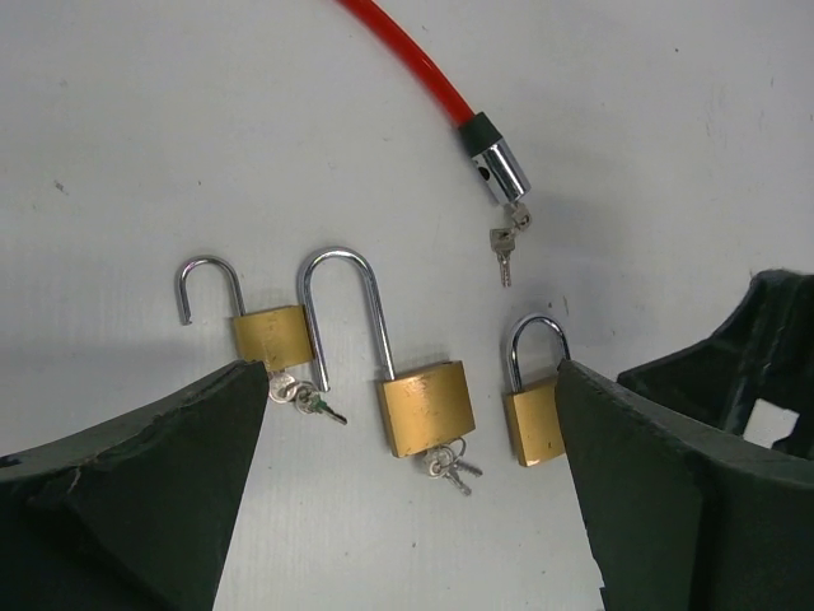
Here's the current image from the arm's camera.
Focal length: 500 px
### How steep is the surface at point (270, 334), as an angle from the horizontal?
around 2 deg

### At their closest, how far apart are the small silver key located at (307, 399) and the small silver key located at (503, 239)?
around 14.4 centimeters

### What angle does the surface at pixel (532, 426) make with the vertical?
around 84 deg

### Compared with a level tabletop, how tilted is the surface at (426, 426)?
around 7 deg

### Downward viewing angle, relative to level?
around 61 deg

